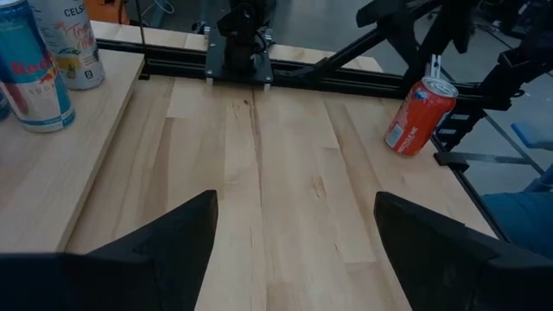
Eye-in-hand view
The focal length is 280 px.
From the camera's view, which way would the lid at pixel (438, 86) have to be slid to move it away from the gripper, left or right?
Options: right | left
Answer: right
Suppose a grasp at the current spot misses the lid. Seen from the camera, which side of the empty grasp is the lid on, left or right?
Options: right | left
Answer: right
